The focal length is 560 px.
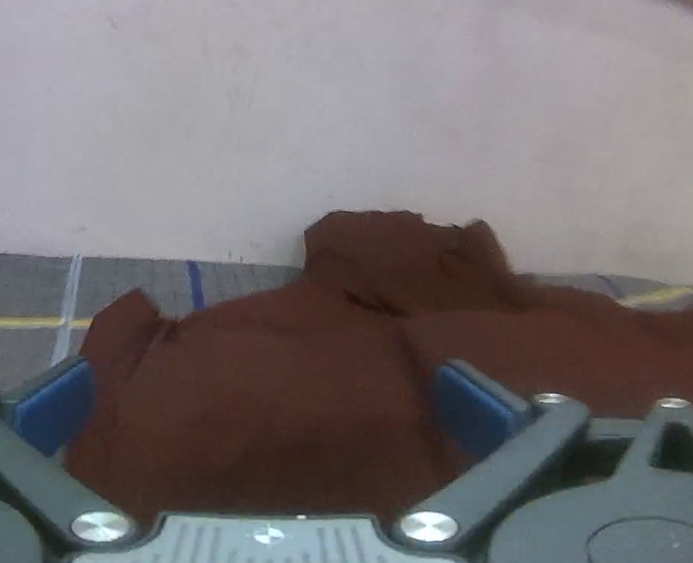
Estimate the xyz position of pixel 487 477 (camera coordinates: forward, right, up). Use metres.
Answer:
(0.077, 0.021, -0.029)

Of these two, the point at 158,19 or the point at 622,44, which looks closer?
the point at 158,19

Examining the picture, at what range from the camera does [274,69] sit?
1.504 feet

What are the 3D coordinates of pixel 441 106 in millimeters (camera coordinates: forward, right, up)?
(504, 93, 163)

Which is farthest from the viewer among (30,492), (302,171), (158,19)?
(302,171)

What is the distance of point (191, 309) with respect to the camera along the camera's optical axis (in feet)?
1.441

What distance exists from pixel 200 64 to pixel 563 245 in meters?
0.427

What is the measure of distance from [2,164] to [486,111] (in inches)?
18.29

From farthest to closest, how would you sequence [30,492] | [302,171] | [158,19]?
[302,171], [158,19], [30,492]

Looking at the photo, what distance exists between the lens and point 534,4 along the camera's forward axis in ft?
1.569

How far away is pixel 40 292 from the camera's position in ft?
1.363

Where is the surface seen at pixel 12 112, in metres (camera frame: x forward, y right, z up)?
(0.420, -0.298, 0.149)

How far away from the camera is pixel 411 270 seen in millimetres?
443

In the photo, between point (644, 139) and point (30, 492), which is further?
point (644, 139)

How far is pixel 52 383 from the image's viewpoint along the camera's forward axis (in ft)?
0.344

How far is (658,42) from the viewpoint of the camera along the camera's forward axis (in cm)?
52.3

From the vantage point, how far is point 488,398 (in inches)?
4.56

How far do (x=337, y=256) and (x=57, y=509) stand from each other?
1.324 ft

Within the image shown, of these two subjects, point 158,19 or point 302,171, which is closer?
point 158,19

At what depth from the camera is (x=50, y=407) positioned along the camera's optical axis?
0.102 metres

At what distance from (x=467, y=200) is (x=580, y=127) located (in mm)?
152

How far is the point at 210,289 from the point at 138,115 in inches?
6.57

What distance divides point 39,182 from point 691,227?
76.7cm
